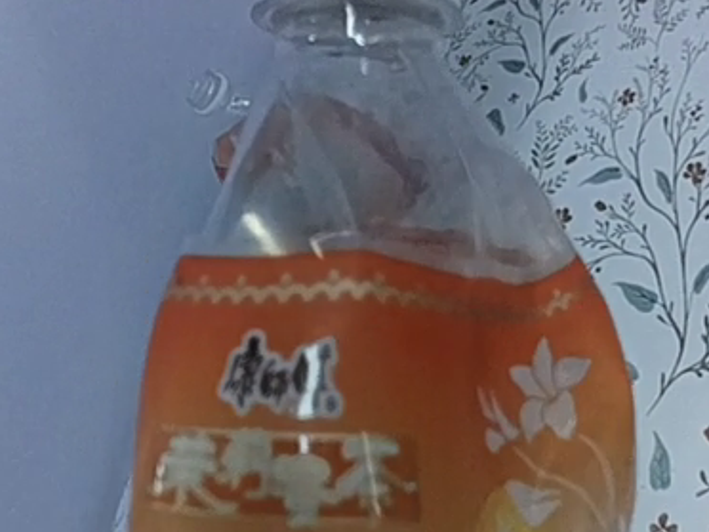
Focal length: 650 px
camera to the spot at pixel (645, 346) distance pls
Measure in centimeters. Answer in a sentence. I'd say 33.9 cm.
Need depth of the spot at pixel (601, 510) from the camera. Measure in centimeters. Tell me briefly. Estimated at 6.1 cm.
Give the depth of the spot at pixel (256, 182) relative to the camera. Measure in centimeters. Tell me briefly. Looks like 6.8 cm.
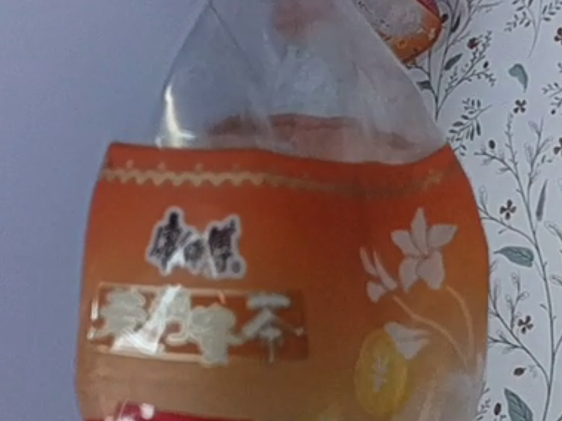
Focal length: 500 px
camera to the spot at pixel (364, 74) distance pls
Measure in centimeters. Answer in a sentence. I'd say 7.3 cm.
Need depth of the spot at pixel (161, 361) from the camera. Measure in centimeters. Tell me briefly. Estimated at 4.5 cm.
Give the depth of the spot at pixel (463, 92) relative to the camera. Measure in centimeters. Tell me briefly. Looks like 41.4 cm.
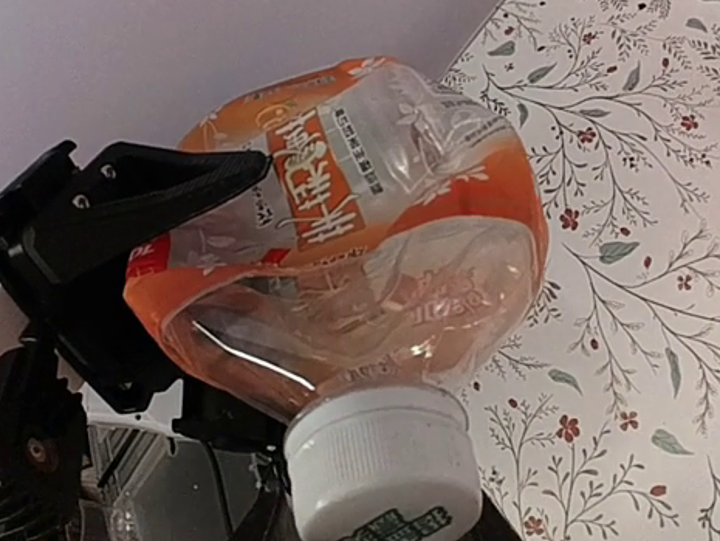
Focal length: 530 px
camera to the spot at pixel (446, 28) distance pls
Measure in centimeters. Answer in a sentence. I'd say 56.8 cm.
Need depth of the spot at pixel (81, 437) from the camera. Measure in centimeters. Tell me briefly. Estimated at 14.5 cm.
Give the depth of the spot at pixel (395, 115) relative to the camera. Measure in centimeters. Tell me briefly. Looks like 15.0 cm.
